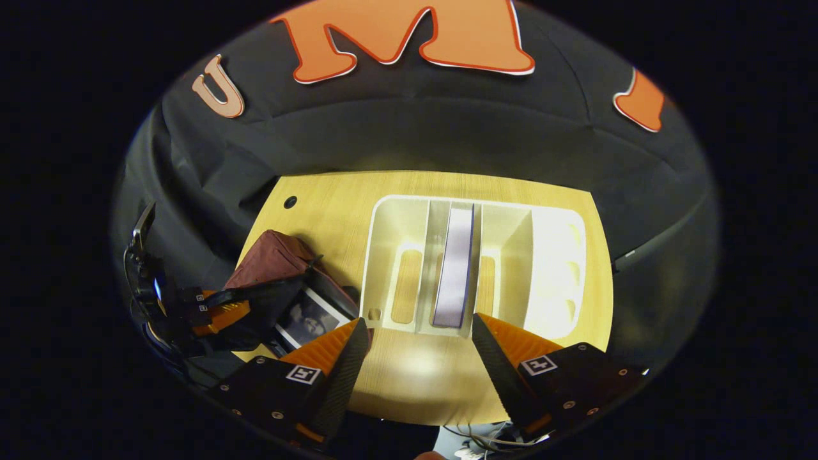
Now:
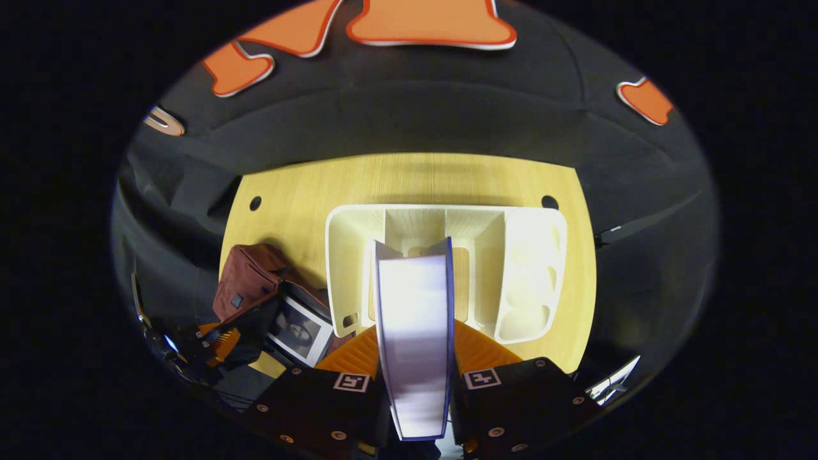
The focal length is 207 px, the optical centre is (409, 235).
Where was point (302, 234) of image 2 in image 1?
[335, 233]
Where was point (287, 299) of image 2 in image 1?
[308, 290]
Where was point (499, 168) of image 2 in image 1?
[522, 190]
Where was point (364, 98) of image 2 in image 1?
[419, 111]
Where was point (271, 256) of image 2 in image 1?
[301, 247]
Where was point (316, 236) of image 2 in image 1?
[348, 235]
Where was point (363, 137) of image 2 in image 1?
[409, 149]
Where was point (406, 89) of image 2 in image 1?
[454, 106]
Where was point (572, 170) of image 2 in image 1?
[588, 194]
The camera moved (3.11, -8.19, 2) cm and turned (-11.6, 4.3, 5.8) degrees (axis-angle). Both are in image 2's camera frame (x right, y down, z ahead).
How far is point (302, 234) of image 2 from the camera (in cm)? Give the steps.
Same point in image 1: (335, 233)
Lens distortion: too large to triangulate
Depth by eye ≈ 46.7 cm
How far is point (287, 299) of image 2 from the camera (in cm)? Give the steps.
Same point in image 1: (308, 290)
Lens distortion: too large to triangulate
Depth by eye ≈ 38.9 cm
